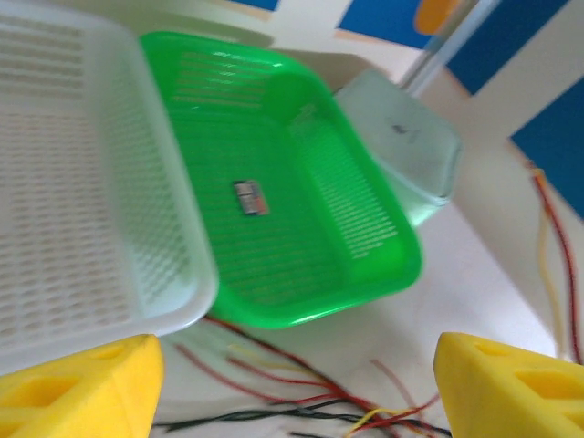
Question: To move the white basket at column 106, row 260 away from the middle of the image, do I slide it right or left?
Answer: left

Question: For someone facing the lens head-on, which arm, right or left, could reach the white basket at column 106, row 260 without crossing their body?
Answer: right

